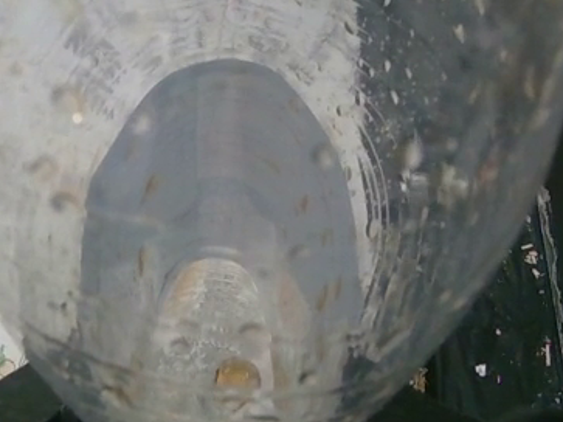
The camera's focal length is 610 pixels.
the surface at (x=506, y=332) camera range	307 millimetres
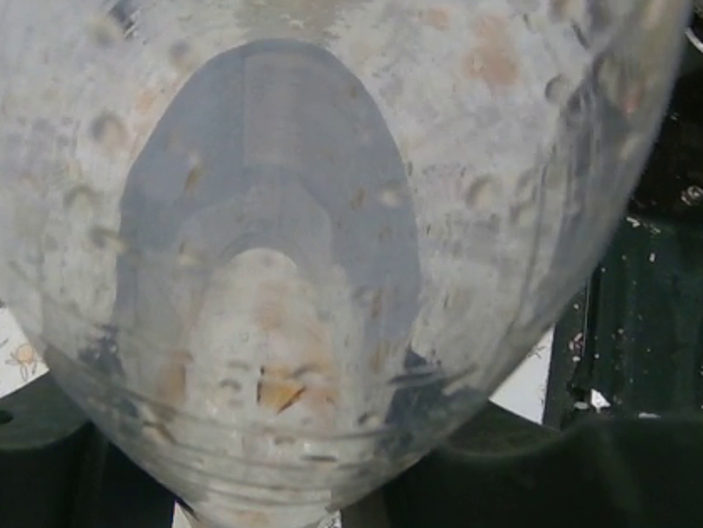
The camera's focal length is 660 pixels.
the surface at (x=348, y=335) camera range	50 millimetres
